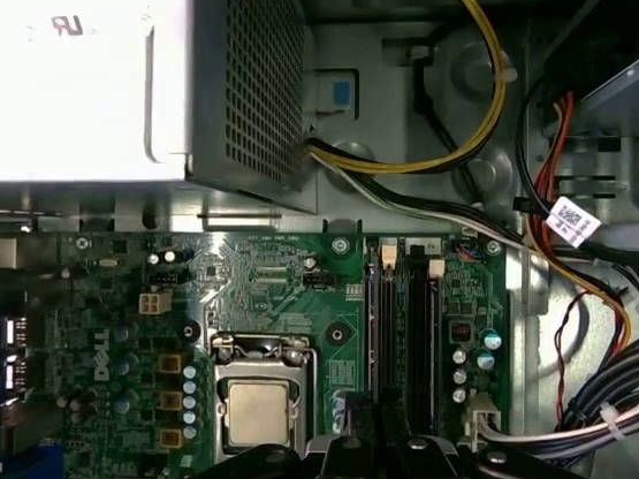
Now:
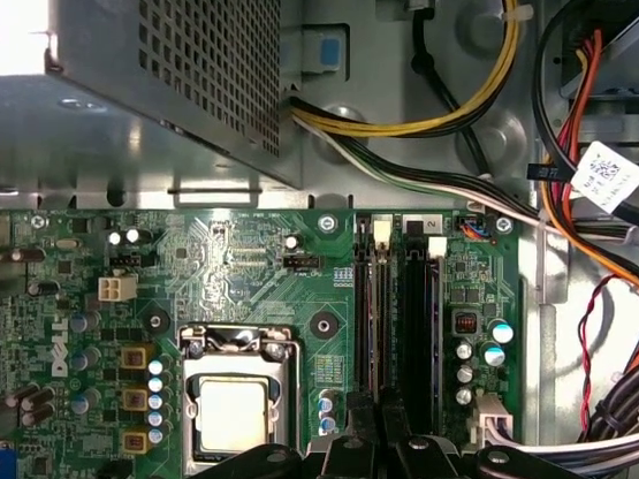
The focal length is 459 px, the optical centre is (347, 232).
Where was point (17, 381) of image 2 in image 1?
[63, 385]
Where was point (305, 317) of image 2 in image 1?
[321, 327]
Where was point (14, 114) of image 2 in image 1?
[133, 190]
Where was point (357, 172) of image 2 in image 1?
[366, 200]
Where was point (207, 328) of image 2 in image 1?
[235, 337]
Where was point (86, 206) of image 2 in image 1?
[124, 229]
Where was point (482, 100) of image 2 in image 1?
[475, 145]
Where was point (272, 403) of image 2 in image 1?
[292, 402]
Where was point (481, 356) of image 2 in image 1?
[474, 360]
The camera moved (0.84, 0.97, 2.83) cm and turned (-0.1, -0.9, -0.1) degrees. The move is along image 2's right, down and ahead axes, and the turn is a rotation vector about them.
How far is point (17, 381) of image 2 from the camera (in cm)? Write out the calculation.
Match in image 1: (63, 385)
Lens distortion: small
With the camera's turn undone = (63, 385) rotated by (0.1, 0.9, 0.1) degrees = (73, 382)
Shift in x = 73 − 17 = 56 px
Pixels from centre = 73 − 347 = -274 px
Depth = (focal length × move right − pixels from centre × move ahead) / shift = (459 × 0.84 − (-274) × 2.83) / 56 = (385.56 − (-775.42)) / 56 = 1160.98 / 56 = 20.7 cm
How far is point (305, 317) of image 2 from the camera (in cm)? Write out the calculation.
Match in image 1: (321, 327)
Lens distortion: small
With the camera's turn undone = (321, 327) rotated by (0.1, 0.9, 0.1) degrees = (328, 326)
Shift in x = 328 − 305 = 23 px
Pixels from centre = 328 − 347 = -19 px
Depth = (focal length × move right − pixels from centre × move ahead) / shift = (459 × 0.84 − (-19) × 2.83) / 23 = (385.56 − (-53.77)) / 23 = 439.33 / 23 = 19.1 cm
